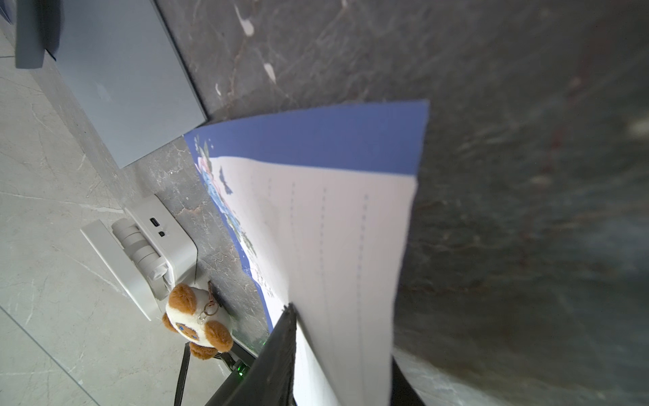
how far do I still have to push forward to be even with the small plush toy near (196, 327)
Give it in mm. 79 mm.
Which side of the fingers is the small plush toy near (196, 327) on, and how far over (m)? 0.123 m left.
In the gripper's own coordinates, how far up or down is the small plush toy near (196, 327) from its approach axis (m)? 0.119 m down.
